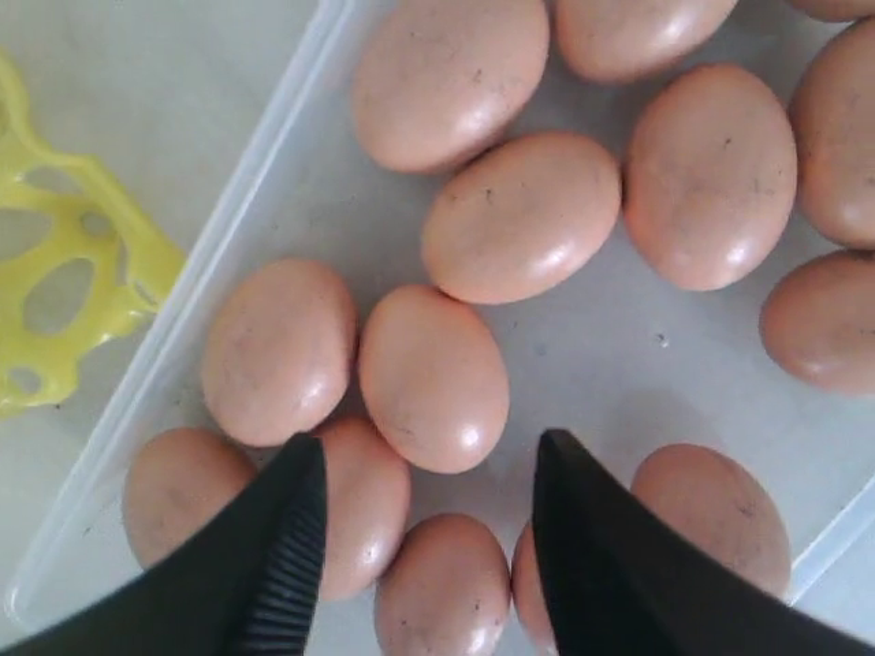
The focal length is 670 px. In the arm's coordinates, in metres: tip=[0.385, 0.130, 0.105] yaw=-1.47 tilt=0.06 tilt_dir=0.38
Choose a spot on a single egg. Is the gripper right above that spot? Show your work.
Single egg: pixel (434, 379)
Where the gripper would land: (434, 358)
Error right in the picture ≈ 0.000 m
Error up in the picture ≈ -0.005 m
Picture right, in the arm's axes = (cos(yaw), sin(yaw)) = (cos(-1.47), sin(-1.47)) = (0.101, -0.995)
Picture up, in the arm's axes = (-sin(yaw), cos(yaw)) = (0.995, 0.101)
Move = error right × picture right + error up × picture up = 0.000 × (0.101, -0.995) + (-0.005) × (0.995, 0.101) = (-0.005, -0.001) m
Target = tip + move = (0.385, 0.130) + (-0.005, -0.001) = (0.380, 0.129) m
Length of the move = √((-0.005)² + (-0.001)²) = 0.005 m
Lined up (within 0.02 m)? 0.005 < 0.02, so yes
